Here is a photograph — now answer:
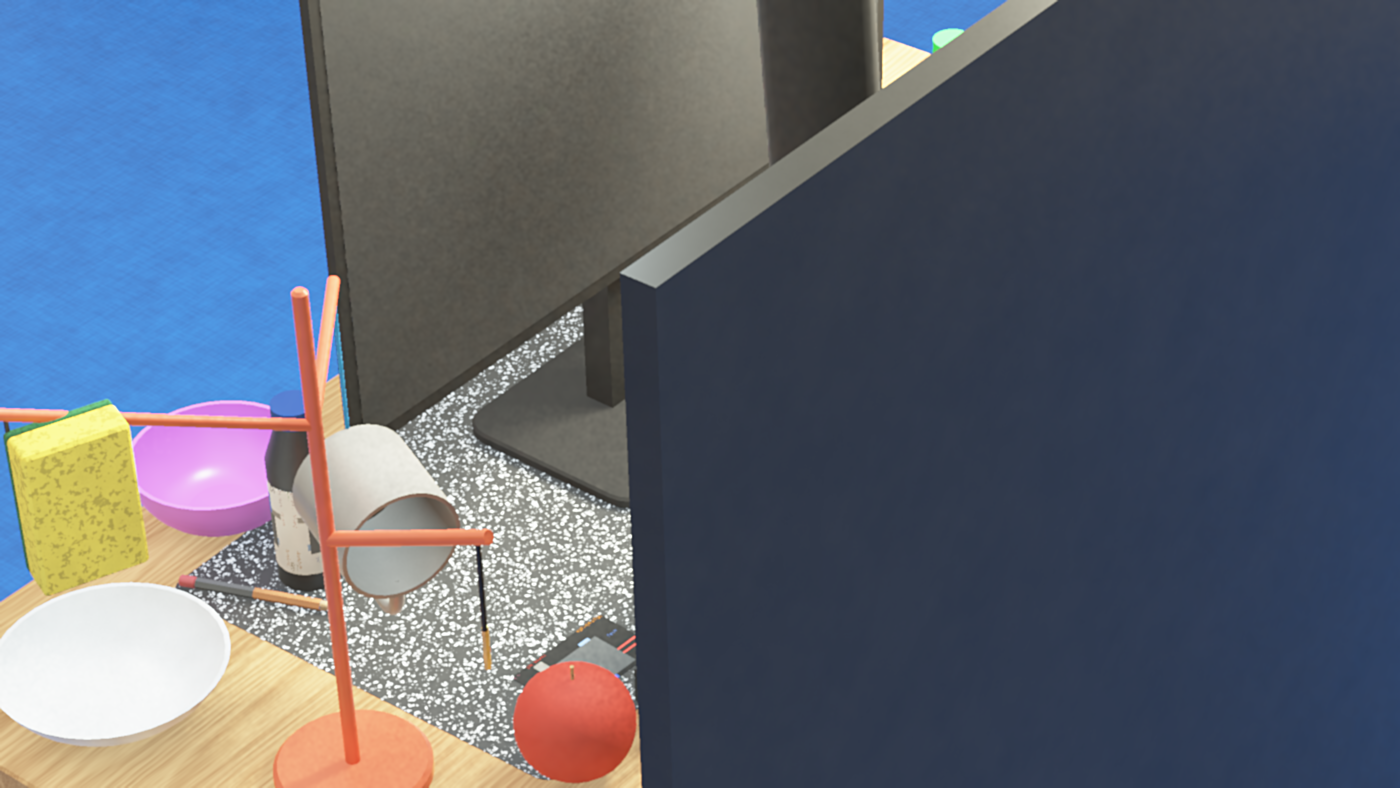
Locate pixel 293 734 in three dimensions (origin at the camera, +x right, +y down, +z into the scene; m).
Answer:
(-0.260, 0.218, 1.967)

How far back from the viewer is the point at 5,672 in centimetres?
200.3

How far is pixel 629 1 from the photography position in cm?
207.6

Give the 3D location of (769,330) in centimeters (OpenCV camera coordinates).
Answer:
(3.2, -2.9, 141.6)

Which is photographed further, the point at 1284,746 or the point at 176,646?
the point at 1284,746

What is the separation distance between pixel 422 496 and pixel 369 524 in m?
0.100

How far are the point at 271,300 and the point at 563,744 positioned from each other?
1.908 m

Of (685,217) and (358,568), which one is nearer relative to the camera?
(358,568)

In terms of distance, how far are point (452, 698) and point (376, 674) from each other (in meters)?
0.058

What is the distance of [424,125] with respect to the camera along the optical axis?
1947 millimetres

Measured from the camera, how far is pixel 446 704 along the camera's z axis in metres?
2.008

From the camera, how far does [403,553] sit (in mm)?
1977

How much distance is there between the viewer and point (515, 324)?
2104 mm

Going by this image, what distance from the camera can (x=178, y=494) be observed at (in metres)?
2.189

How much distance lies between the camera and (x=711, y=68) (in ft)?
7.164

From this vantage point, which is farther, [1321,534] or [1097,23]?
[1321,534]

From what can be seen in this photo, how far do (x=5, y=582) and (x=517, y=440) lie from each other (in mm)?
1242

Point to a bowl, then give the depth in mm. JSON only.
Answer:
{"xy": [111, 663], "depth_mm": 2043}

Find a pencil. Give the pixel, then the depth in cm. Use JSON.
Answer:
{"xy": [252, 593], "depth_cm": 209.6}
